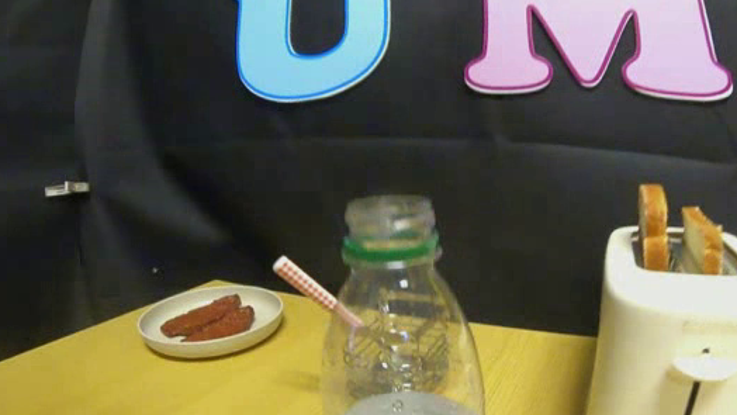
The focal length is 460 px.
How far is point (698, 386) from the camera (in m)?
0.207
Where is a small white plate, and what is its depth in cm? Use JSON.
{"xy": [169, 343], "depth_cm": 46.2}
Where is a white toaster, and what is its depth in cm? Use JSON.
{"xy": [689, 360], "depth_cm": 20.4}
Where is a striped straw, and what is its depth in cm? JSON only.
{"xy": [314, 291], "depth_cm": 32.2}
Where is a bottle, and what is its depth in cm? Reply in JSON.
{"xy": [405, 403], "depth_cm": 12.7}
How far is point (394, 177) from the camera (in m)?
0.617
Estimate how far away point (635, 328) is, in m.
0.222
